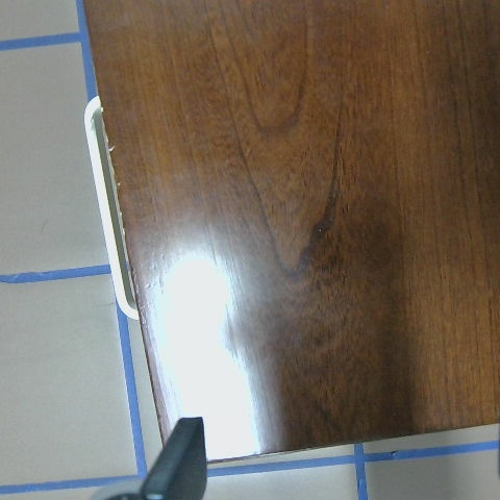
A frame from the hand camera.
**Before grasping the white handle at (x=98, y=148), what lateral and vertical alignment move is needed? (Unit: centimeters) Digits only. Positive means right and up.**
[-18.2, 11.3]

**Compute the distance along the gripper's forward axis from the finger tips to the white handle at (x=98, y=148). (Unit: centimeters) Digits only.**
23.5

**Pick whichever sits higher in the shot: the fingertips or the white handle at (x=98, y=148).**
the white handle at (x=98, y=148)

